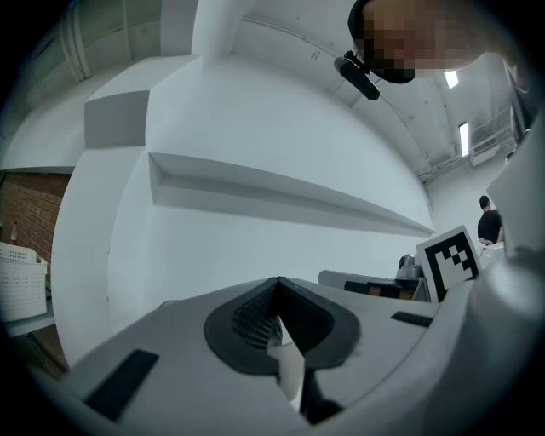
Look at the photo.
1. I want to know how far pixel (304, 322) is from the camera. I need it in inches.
Approx. 3 in
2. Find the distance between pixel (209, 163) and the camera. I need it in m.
Approx. 0.43 m
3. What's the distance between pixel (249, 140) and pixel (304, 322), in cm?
Approx. 59 cm
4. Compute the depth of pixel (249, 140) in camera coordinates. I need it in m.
Approx. 0.49 m
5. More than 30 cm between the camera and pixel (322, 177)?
Yes
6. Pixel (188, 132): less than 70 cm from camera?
Yes
